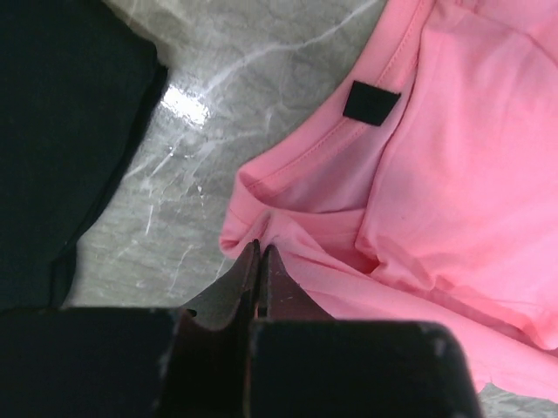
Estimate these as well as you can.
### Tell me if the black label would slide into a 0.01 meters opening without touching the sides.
nope

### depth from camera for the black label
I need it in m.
approx. 0.154 meters

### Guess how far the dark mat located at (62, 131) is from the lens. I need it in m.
approx. 0.135 meters

